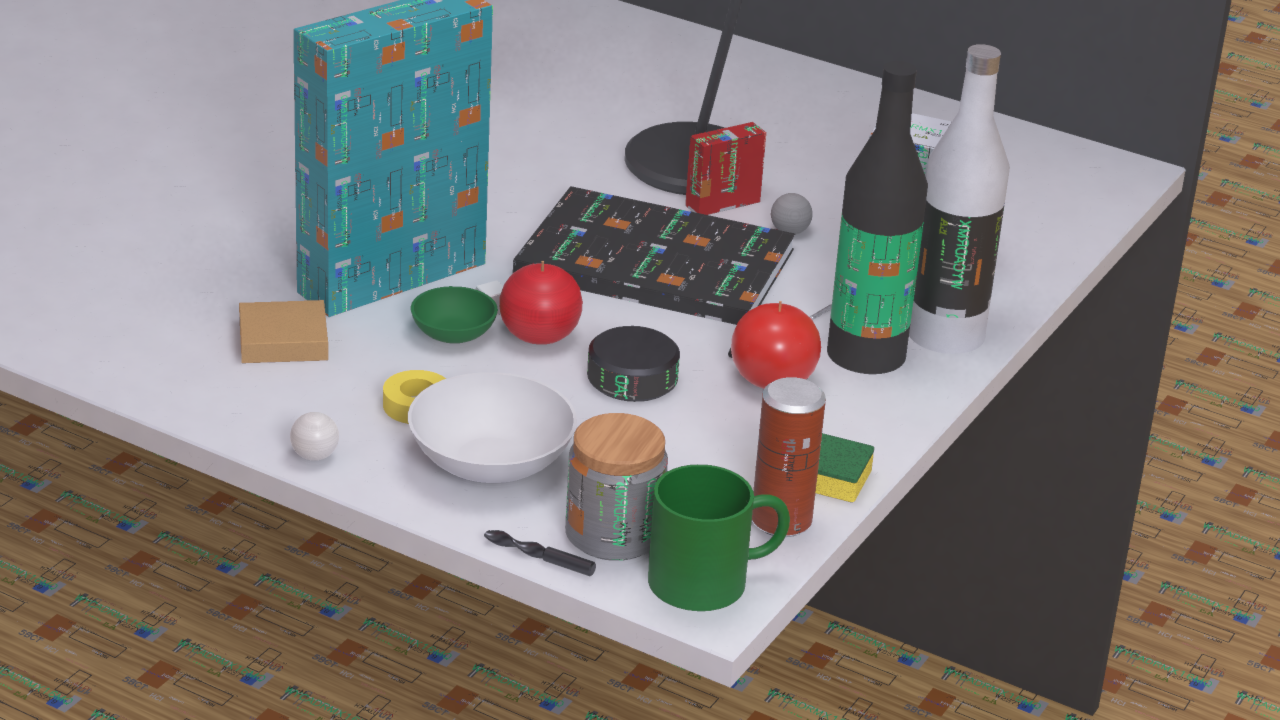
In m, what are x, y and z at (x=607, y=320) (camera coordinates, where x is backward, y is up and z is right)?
(-2.591, 0.038, -0.031)

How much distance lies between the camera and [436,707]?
327.5 centimetres

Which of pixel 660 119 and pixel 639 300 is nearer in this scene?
pixel 639 300

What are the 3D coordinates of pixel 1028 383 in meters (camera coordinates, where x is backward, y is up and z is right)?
(-3.160, -0.028, 0.457)

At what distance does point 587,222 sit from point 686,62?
435mm

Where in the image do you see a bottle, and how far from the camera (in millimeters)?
[880, 238], 2457 millimeters

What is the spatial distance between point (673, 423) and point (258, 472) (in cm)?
37.9

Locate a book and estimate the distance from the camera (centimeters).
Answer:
(659,254), 266.8 centimeters

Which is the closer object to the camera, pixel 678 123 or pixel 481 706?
pixel 678 123

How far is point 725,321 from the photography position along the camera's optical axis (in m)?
2.599

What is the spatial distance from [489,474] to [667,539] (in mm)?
198

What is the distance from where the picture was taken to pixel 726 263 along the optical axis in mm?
2660

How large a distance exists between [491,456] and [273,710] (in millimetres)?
991

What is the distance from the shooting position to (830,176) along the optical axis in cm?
286.7

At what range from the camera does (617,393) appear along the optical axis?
2464 millimetres

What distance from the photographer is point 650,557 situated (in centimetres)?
222.1

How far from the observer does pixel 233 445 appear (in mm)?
2375

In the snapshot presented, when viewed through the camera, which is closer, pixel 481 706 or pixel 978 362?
pixel 978 362

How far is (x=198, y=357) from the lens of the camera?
98.18 inches
